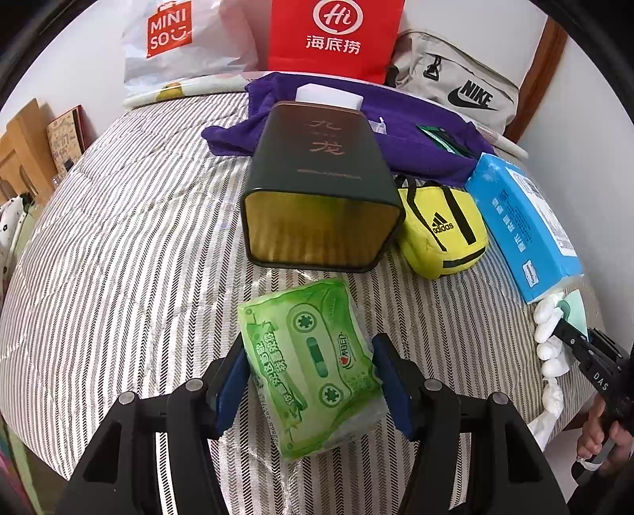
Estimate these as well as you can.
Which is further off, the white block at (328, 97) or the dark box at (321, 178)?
The white block.

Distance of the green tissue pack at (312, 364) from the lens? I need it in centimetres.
9.7 centimetres.

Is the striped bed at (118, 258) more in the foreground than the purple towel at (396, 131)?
Yes.

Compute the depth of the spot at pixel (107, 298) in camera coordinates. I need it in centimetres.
12.4 centimetres.

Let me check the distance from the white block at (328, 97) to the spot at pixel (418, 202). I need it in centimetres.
19.0 centimetres.

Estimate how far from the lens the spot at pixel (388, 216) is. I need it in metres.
0.113 metres.

